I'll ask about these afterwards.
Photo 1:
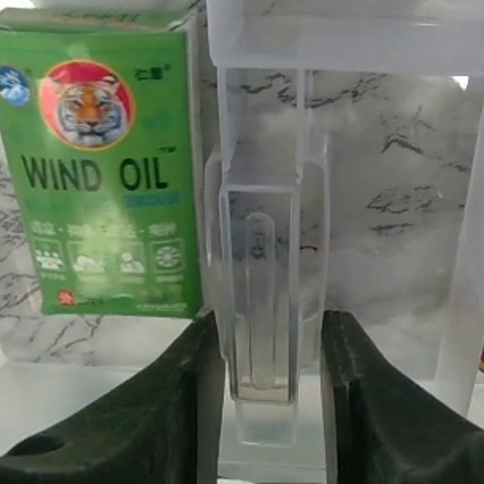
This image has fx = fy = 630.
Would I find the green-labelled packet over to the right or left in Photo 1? left
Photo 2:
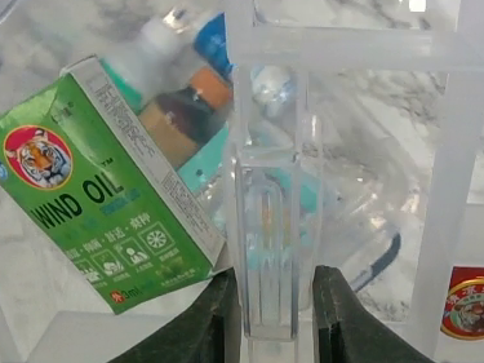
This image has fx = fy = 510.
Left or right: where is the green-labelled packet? left
